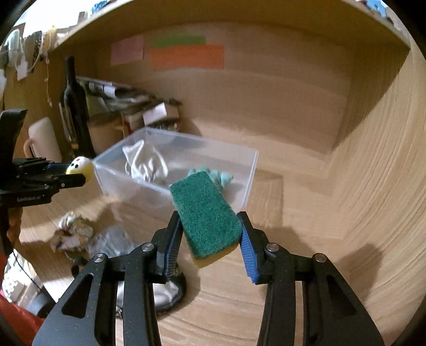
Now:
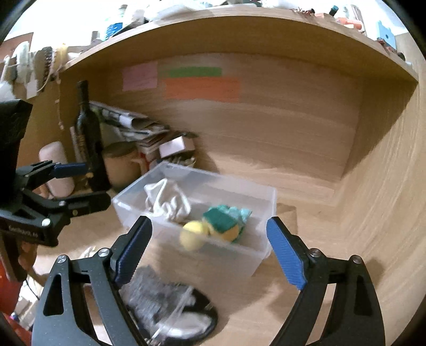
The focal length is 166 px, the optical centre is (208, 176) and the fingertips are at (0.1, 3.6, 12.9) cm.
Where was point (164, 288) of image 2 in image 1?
[129, 248]
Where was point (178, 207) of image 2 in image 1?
[155, 169]
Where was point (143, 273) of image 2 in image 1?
[112, 233]
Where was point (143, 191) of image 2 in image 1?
[122, 155]
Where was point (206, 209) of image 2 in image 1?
[186, 173]
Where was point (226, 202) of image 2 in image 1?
[208, 166]
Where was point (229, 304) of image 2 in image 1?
[200, 272]
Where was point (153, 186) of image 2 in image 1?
[130, 147]
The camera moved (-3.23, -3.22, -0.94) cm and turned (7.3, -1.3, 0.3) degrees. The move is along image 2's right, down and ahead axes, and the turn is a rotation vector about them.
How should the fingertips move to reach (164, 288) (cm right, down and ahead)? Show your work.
In image 1: (129, 248)
Lens distortion: too large to triangulate
Depth by eye ≈ 15.9 cm
Right of the camera ≈ -5.3 cm
Down from the camera ≈ 13.3 cm
Offset = (right, down, depth) - fingertips = (-5.3, 13.3, 15.9) - (0.1, 3.6, 12.9) = (-5.4, 9.7, 3.0) cm
Between the fingers? no
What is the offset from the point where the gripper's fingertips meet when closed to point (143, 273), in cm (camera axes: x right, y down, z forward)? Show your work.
In image 1: (112, 233)
Lens distortion: too large to triangulate
Depth by eye ≈ 18.1 cm
Right of the camera ≈ -8.7 cm
Down from the camera ≈ 12.9 cm
Offset = (right, down, depth) - fingertips = (-8.7, 12.9, 18.1) - (0.1, 3.6, 12.9) = (-8.8, 9.3, 5.2) cm
Between the fingers? no
